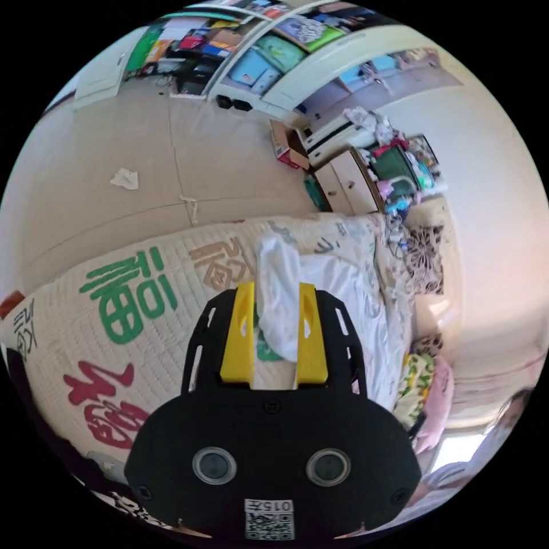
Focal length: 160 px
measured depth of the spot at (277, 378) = 219 millimeters
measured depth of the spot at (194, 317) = 168 millimeters
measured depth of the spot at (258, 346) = 216 millimeters
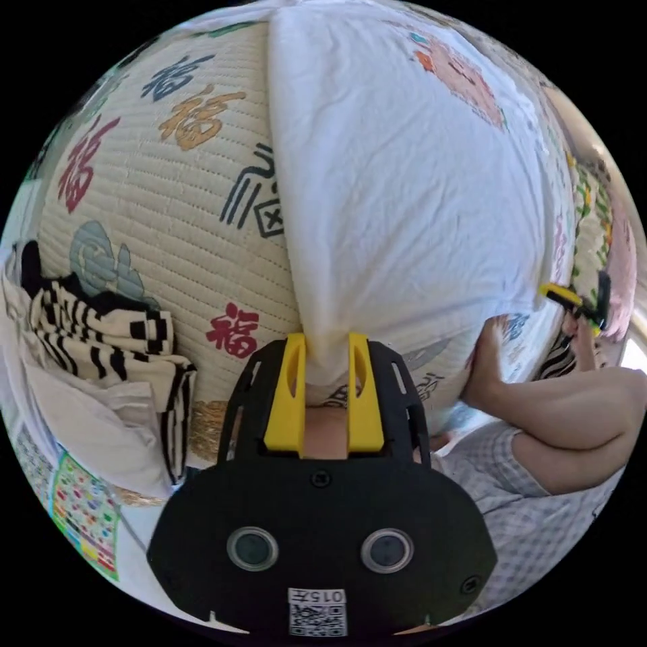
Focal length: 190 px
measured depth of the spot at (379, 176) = 119 millimeters
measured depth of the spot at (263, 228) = 121 millimeters
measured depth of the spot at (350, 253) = 149 millimeters
